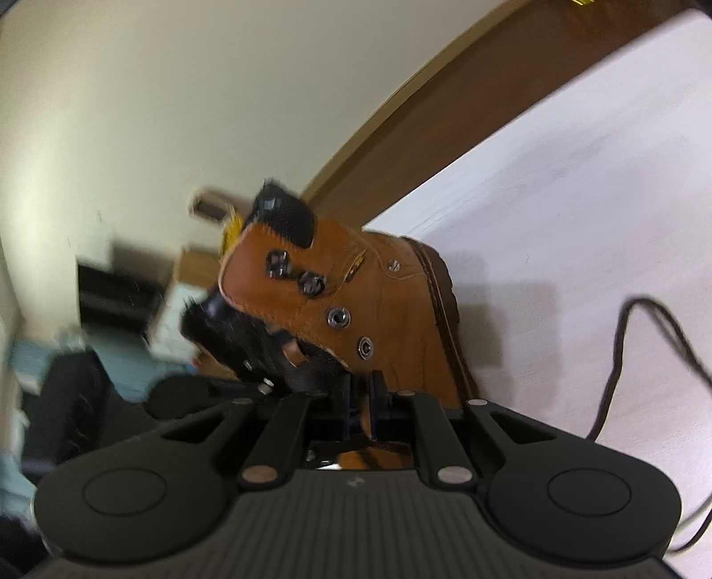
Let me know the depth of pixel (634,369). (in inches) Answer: around 5.2 inches
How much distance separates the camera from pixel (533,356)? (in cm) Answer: around 18.1 centimetres
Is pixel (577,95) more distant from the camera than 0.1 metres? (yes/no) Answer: yes
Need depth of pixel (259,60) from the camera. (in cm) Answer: around 109.9 centimetres
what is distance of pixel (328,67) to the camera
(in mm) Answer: around 1198 millimetres
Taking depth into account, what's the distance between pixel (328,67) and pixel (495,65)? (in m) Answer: around 0.723 metres
